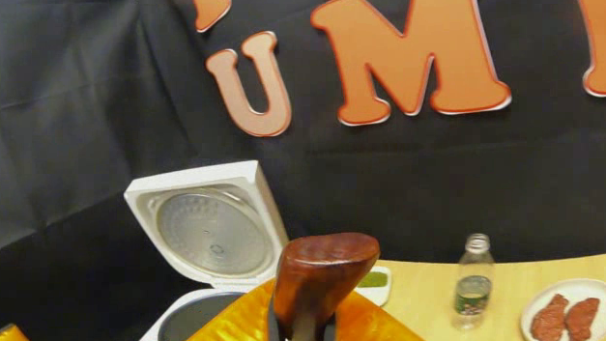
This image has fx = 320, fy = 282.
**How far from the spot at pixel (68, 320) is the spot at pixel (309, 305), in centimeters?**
100.5 cm

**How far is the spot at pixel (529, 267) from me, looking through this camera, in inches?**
20.2 in

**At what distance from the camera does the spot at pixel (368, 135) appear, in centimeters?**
61.9 cm

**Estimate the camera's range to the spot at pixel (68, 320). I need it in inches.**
24.7 in

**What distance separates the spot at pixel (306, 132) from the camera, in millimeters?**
725 mm

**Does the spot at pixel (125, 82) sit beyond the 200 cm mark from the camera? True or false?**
false

